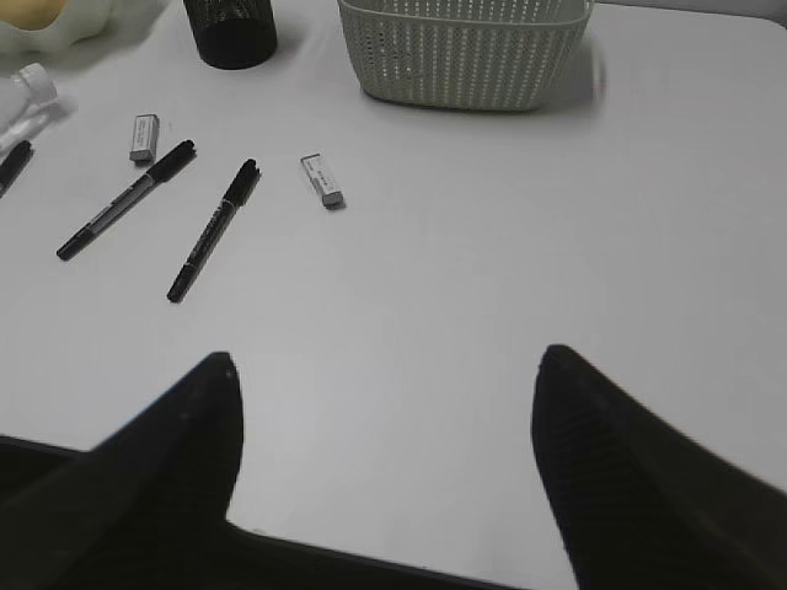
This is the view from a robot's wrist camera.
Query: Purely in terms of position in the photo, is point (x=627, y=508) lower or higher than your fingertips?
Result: Point (x=627, y=508) is lower in the photo.
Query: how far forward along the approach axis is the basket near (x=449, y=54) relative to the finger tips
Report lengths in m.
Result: Roughly 0.41 metres.
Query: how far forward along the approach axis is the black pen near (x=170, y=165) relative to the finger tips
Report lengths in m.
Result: Roughly 0.38 metres.
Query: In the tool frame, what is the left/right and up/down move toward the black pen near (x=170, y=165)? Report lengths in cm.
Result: Go 17 centimetres left and 5 centimetres down.
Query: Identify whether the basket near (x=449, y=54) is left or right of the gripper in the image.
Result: That's right.
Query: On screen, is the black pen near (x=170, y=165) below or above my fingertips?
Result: The black pen near (x=170, y=165) appears above the fingertips in the picture.
